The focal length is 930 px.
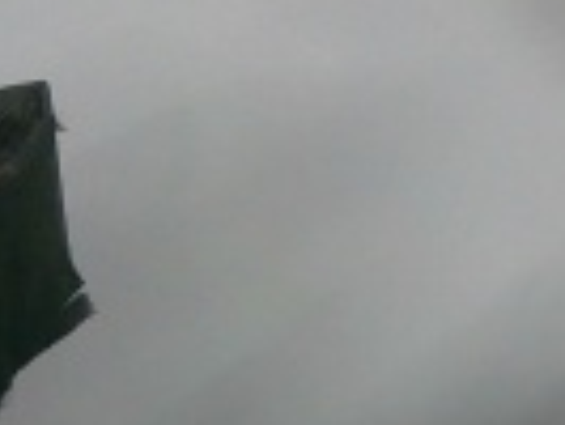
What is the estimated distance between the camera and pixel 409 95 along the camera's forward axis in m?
0.157

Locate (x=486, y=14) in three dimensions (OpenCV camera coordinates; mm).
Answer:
(38, -37, 168)

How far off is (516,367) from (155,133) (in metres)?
0.066

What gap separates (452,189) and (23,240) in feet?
0.268

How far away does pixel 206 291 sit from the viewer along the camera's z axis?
0.138 meters

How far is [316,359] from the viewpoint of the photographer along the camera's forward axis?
0.441ft

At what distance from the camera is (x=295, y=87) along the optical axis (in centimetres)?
15.6

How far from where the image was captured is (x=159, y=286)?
137 millimetres

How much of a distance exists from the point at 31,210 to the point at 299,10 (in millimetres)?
89

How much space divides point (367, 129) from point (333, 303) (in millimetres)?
32

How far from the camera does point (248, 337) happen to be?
0.135 m

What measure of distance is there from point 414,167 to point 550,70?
3.5 cm

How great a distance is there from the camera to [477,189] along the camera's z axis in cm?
15.0

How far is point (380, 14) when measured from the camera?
0.165 m

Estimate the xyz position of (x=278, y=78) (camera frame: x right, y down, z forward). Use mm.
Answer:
(0, -23, 156)

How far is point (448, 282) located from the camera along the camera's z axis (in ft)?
0.463

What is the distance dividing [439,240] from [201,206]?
0.037 meters

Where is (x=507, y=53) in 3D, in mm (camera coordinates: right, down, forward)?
(41, -29, 164)
